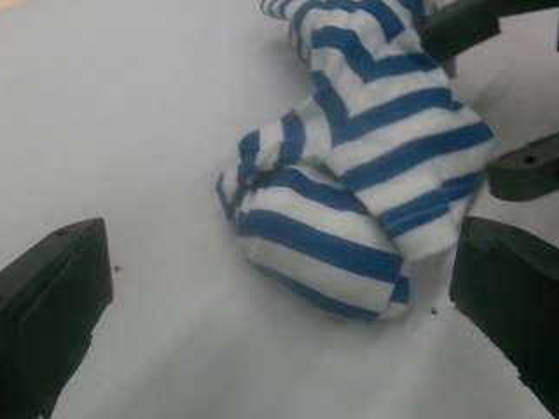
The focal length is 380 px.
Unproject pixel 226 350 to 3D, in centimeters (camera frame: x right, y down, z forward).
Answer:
(-1.9, 4.9, 13.0)

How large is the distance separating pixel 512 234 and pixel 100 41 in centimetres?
26.6

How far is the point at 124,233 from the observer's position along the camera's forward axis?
0.512ft

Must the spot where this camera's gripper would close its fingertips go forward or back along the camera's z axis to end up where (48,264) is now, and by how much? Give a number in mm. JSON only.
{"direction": "back", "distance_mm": 47}

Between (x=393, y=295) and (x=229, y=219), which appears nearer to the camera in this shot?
(x=393, y=295)

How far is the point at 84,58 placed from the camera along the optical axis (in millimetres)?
235

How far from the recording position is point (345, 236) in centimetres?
12.5

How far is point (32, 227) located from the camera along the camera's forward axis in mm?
154

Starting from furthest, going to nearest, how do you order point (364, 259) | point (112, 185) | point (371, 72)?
point (112, 185), point (371, 72), point (364, 259)

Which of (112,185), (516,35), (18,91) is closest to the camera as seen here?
(112,185)

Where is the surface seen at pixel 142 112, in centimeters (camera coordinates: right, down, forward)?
(-7.7, -5.4, 20.6)

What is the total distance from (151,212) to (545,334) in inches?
5.55

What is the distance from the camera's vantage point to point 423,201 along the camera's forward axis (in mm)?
126

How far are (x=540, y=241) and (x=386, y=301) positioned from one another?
2.11 inches

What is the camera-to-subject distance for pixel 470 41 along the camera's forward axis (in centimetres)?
18.1

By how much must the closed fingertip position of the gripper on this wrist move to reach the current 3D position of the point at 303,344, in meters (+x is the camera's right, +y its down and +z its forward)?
(0.009, 0.040, 0.020)

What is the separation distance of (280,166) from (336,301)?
0.166 feet

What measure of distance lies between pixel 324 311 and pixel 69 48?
0.238 meters

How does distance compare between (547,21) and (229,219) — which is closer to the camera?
(229,219)

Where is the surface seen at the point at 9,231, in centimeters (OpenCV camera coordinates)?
(-11.6, 0.9, 15.2)

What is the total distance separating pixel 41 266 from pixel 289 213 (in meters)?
0.078

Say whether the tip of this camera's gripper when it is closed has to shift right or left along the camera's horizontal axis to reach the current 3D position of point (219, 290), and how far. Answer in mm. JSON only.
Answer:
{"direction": "left", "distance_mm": 22}

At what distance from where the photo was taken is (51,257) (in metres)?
0.069

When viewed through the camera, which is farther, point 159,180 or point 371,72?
point 159,180

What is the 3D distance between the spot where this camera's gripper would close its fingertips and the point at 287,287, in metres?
0.032

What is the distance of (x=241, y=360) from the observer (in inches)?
5.07

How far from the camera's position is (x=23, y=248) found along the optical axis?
147mm
